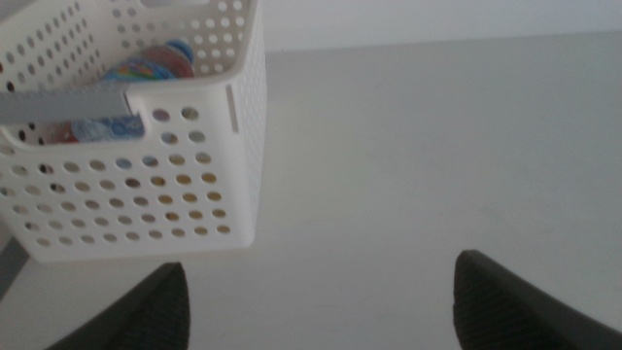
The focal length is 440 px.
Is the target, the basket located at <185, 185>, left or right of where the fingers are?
left
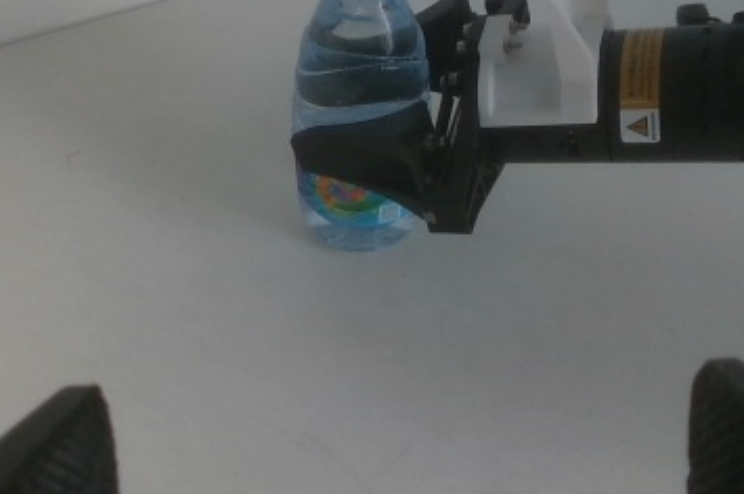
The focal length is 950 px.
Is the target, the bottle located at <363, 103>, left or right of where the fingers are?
left
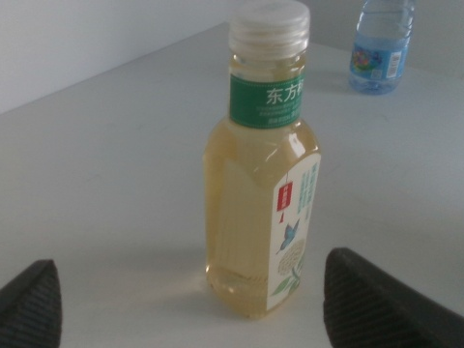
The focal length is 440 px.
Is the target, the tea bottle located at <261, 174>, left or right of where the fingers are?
right
